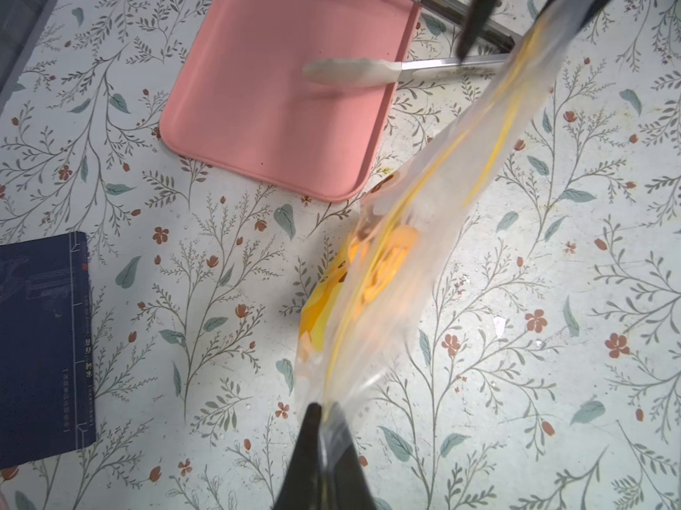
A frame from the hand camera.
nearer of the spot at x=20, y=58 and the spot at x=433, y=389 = spot at x=433, y=389
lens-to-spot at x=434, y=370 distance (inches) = 10
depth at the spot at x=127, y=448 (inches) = 9
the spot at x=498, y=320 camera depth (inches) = 10
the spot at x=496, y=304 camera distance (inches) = 10
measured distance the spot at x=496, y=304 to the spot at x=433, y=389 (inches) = 3
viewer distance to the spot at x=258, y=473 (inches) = 9
